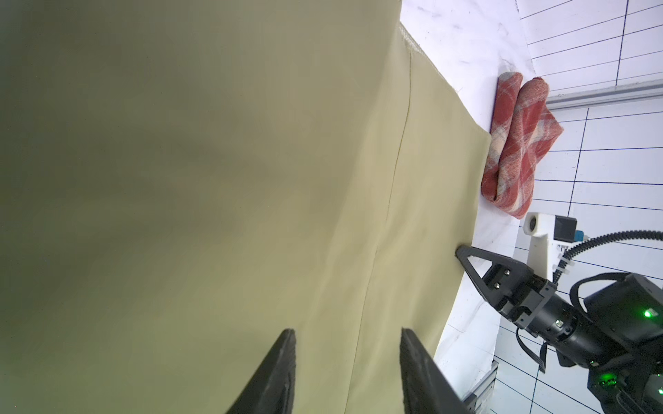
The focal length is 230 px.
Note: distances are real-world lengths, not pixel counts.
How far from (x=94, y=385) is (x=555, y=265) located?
1.394ft

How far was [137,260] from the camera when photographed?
112 mm

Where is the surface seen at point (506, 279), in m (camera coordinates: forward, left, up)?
(0.303, -0.216, -0.088)

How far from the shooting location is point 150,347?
0.12 meters

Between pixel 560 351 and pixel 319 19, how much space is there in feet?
1.39

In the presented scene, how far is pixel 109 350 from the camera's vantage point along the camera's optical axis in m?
0.11

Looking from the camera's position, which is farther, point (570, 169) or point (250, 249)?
point (570, 169)

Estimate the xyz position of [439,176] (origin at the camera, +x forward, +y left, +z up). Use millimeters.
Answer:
(297, -127, 37)

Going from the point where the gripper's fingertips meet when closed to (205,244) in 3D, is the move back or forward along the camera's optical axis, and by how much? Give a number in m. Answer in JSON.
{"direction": "forward", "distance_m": 0.035}

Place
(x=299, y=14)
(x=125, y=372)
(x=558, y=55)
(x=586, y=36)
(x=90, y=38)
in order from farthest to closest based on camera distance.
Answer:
(x=558, y=55)
(x=586, y=36)
(x=299, y=14)
(x=125, y=372)
(x=90, y=38)

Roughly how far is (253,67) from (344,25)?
0.267ft

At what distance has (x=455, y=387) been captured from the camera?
1.550ft

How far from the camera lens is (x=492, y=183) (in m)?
0.40

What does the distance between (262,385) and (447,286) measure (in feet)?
1.11

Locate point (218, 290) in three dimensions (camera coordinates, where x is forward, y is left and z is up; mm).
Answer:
(139, 73, -47)

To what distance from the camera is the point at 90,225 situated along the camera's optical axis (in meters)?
0.10

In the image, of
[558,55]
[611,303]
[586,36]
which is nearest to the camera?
[611,303]

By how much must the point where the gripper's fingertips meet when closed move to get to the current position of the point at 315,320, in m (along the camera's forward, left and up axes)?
(0.097, 0.021, -0.037)

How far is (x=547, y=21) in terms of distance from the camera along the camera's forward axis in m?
0.45

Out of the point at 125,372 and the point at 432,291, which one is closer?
the point at 125,372

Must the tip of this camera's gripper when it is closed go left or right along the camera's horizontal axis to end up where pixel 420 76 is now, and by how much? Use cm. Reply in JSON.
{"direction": "right", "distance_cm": 8.4}

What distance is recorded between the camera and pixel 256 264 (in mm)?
153

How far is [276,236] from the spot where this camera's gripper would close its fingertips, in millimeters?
84

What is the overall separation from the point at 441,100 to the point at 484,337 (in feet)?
1.90

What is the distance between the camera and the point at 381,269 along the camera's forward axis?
24.0 cm

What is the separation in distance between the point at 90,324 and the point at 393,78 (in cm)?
25.5

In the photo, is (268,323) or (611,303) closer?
(268,323)
